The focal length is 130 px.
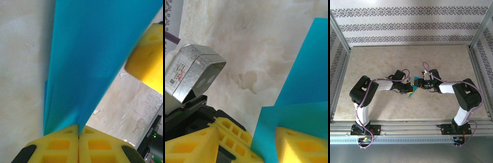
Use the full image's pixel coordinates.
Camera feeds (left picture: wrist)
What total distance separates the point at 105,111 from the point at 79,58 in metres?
0.09

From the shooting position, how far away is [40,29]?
65 mm

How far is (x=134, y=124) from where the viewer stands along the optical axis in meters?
0.24

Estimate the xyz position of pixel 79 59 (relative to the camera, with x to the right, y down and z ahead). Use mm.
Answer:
(-1, -12, 73)

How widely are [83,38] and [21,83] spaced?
0.04m

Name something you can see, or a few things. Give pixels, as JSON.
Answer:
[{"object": "paper", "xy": [97, 51]}]

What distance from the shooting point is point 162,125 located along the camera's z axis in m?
0.66

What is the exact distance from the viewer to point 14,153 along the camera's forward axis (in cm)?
7.2

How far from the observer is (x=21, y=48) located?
6.0 cm

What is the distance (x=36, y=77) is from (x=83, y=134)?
4.1cm

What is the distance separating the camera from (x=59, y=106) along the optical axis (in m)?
0.08

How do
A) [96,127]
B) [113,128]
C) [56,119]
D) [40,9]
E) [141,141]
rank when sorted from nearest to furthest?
1. [40,9]
2. [56,119]
3. [96,127]
4. [113,128]
5. [141,141]

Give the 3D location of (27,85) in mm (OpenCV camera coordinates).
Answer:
(-28, 2, 67)

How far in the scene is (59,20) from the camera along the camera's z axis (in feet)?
0.21

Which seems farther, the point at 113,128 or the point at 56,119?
the point at 113,128

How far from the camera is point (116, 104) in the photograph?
16.0 centimetres

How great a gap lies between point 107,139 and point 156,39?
57mm

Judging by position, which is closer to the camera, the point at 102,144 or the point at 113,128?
the point at 102,144
